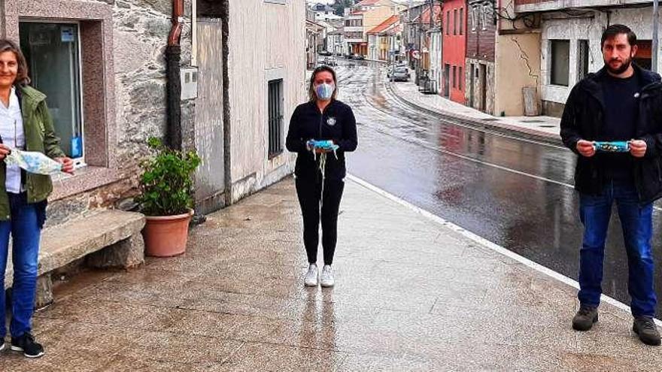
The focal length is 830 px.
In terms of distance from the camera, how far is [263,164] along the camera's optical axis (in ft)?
41.3

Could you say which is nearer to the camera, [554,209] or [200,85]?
[200,85]

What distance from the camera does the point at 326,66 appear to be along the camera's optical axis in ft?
23.0

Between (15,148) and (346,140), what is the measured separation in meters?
2.76

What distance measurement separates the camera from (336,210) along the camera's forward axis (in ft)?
22.8

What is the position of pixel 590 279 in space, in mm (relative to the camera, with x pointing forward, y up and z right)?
(5934, -675, 1861)

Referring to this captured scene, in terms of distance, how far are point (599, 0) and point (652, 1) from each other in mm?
2761

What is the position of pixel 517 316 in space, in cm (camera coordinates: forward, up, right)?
(628, -99, 141)

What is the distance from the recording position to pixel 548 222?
11.2m

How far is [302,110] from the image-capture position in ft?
22.5

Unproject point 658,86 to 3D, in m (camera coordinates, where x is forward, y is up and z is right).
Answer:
(5.50, 0.66, 2.18)

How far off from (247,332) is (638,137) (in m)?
2.97

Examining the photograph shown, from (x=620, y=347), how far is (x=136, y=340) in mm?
3255

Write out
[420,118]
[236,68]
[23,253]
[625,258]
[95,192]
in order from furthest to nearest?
[420,118] > [236,68] > [625,258] > [95,192] > [23,253]

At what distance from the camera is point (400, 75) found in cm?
6975

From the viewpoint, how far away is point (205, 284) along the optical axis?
692cm

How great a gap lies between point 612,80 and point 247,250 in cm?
402

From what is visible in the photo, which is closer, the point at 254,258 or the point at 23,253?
the point at 23,253

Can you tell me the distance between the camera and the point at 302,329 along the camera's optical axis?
585cm

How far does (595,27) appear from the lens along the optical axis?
1109 inches

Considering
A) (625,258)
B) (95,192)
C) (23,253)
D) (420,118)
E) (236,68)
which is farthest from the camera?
(420,118)

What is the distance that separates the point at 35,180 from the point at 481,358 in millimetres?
3000

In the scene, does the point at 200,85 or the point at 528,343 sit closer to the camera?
the point at 528,343
